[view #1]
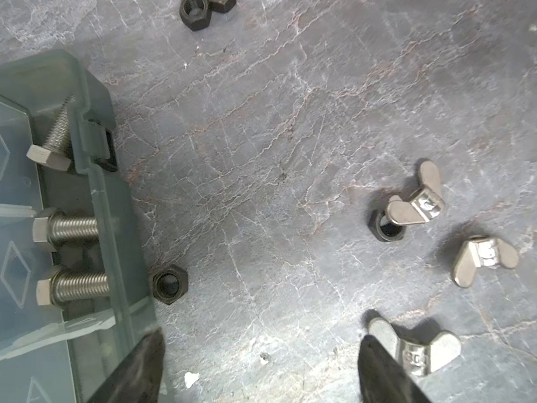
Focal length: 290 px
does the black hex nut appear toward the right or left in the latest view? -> left
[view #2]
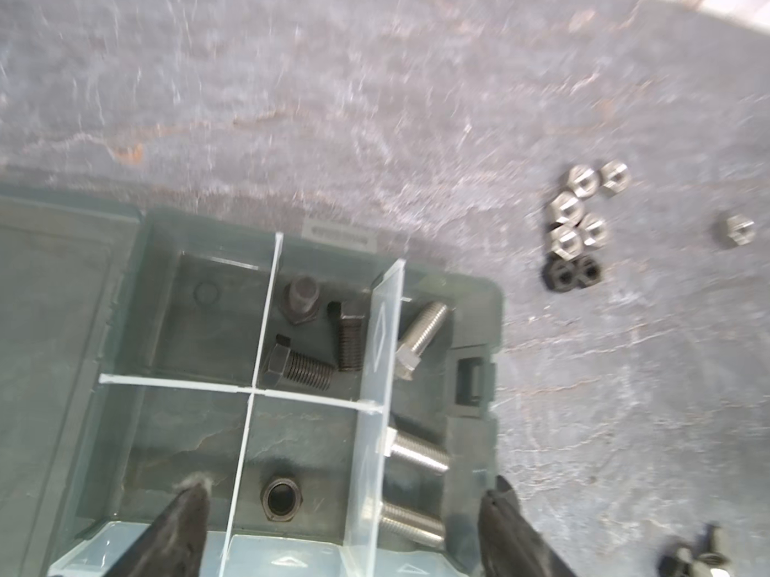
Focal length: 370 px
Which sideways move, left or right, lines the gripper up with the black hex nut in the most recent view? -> right
